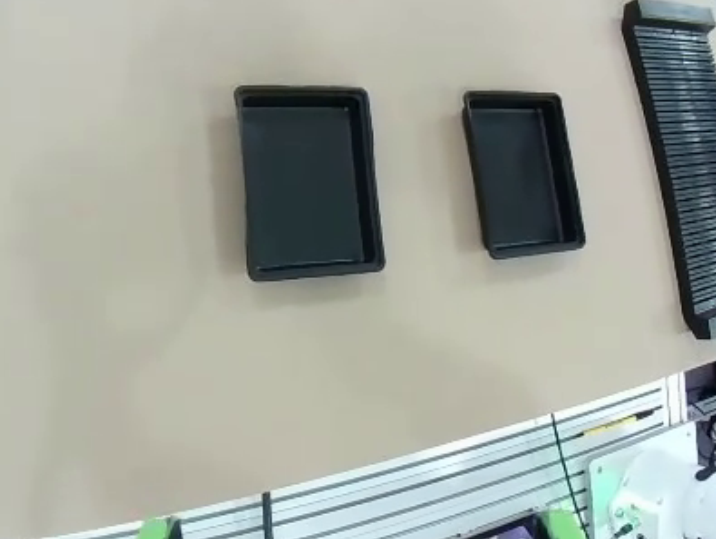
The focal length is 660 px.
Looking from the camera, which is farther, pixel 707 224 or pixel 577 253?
pixel 707 224

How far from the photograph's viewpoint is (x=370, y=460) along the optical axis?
0.66m

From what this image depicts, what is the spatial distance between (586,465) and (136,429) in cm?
67.4

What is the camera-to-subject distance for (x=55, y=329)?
0.56 meters

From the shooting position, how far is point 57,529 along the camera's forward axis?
0.55 metres

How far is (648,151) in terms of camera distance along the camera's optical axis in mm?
834

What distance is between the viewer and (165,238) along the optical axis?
60.6cm

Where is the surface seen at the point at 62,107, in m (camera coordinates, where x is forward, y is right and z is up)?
(0.578, -0.285, 0.161)

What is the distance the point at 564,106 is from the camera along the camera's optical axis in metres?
0.79

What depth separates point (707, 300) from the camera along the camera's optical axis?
2.727 ft

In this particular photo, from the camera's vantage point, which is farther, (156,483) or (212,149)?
(212,149)

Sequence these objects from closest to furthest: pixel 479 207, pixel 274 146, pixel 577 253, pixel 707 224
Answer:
1. pixel 274 146
2. pixel 479 207
3. pixel 577 253
4. pixel 707 224

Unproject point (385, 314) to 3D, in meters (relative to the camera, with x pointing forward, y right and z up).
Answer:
(0.680, 0.028, -0.047)

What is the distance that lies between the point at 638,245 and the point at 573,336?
167 millimetres

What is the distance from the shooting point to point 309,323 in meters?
0.65

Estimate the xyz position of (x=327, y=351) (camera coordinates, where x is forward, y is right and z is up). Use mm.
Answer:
(655, -31, -82)

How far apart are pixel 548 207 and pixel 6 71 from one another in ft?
2.04

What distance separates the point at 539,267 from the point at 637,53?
0.35m

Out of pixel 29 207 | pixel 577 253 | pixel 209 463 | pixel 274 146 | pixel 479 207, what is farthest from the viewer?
pixel 577 253

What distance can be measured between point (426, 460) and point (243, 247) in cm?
39.4

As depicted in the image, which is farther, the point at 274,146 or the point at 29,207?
the point at 274,146

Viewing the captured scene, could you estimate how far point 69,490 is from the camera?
0.55 meters

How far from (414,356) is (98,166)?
377mm
